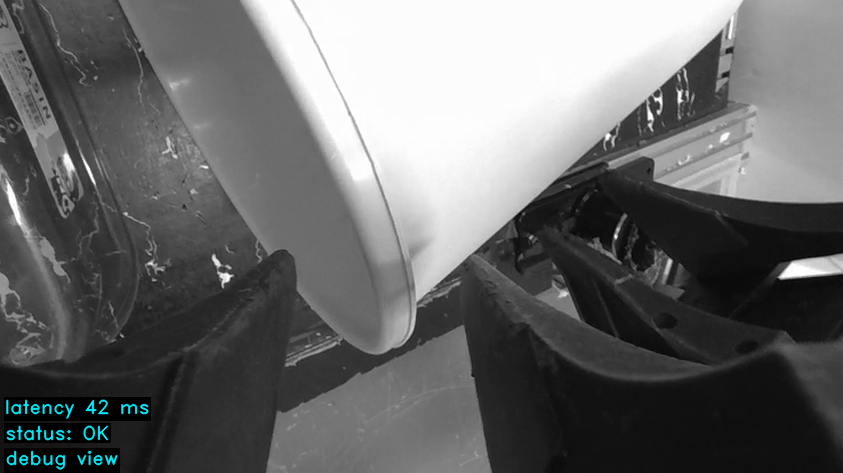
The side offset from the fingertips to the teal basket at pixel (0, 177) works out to 229 mm left.
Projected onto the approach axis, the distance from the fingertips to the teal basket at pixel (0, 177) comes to 118 mm.
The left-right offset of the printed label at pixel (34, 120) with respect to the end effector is 179 mm left.
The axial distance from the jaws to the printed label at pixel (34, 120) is 113 mm.
